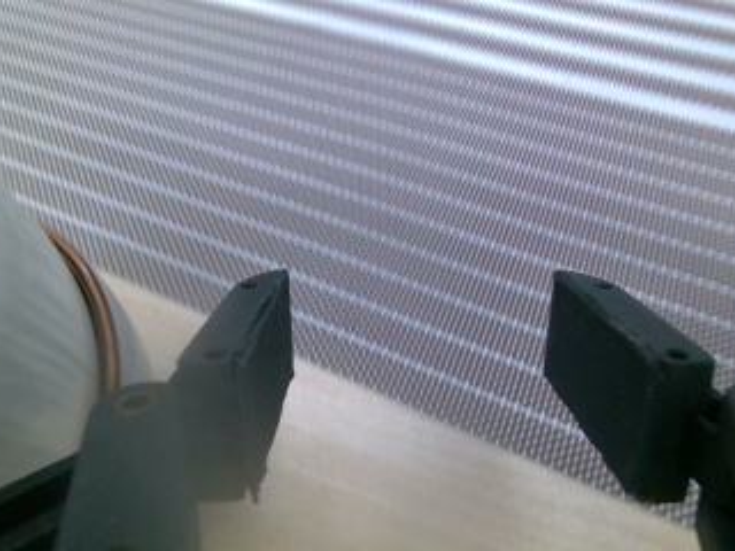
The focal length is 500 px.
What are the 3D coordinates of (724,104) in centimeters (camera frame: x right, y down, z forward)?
(14.7, -7.0, 20.1)

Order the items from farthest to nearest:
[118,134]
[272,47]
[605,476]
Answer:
[272,47] → [118,134] → [605,476]

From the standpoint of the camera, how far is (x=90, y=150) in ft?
0.665

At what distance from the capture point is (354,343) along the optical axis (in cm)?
15.5

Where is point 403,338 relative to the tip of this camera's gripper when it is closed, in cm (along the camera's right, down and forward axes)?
(0.0, 1.3, 4.3)

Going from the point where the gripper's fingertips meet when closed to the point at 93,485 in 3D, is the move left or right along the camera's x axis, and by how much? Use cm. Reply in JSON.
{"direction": "left", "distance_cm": 4.0}

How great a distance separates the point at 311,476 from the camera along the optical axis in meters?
0.136

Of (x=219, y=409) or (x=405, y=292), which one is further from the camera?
(x=405, y=292)

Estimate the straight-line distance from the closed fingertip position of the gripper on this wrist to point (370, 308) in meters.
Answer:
0.050

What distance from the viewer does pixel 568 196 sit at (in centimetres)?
18.0

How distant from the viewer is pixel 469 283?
0.539 feet

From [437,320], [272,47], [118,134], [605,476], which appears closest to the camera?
[605,476]

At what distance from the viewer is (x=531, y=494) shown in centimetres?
13.1

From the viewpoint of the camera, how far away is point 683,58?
21.6 centimetres

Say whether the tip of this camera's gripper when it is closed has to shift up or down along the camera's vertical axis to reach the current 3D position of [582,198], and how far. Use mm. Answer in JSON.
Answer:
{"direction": "up", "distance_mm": 34}

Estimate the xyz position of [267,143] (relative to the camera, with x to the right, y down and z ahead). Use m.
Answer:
(-0.040, -0.053, 0.200)

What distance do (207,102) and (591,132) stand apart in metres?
0.159

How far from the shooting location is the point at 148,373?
0.151 meters

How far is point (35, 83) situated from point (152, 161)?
0.081m

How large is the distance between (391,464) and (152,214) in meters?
0.123

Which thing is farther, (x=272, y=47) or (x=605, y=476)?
(x=272, y=47)

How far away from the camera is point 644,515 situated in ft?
0.419

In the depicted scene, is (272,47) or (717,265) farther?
(272,47)

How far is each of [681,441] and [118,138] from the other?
0.215 meters

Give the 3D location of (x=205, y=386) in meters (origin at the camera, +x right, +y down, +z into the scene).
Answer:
(-0.022, 0.015, 0.069)

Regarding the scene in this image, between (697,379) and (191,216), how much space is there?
0.535ft

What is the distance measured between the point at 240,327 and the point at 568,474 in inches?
4.04
